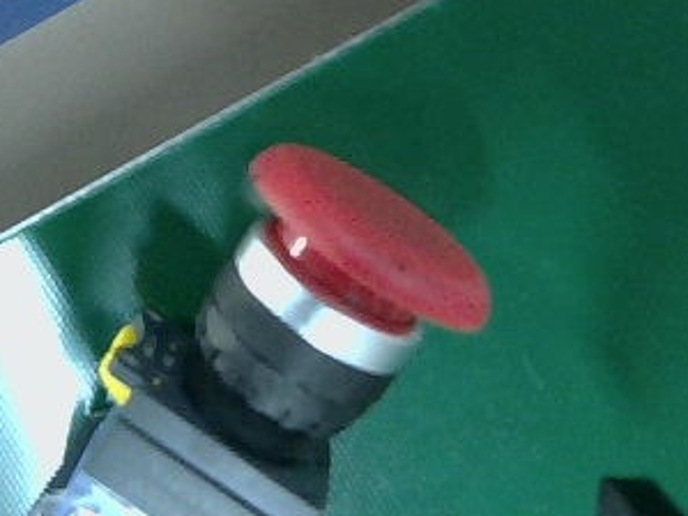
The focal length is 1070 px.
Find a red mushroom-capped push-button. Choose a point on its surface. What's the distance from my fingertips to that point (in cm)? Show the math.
Where the fingertips would meet: at (288, 514), depth: about 16.0 cm
Red mushroom-capped push-button: at (376, 259), depth: about 14.6 cm
Forward = object depth - fingertip depth = 14.6 - 16.0 = -1.4 cm
Right of the fingertips: about 1.1 cm
Down from the fingertips: about -4.0 cm
Total distance = sqrt(forward^2 + right^2 + down^2) = sqrt((-1.4)^2 + 1.1^2 + (-4.0)^2) = 4.4 cm
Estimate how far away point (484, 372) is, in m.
0.174
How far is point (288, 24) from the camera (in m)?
0.244
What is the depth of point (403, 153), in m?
0.173
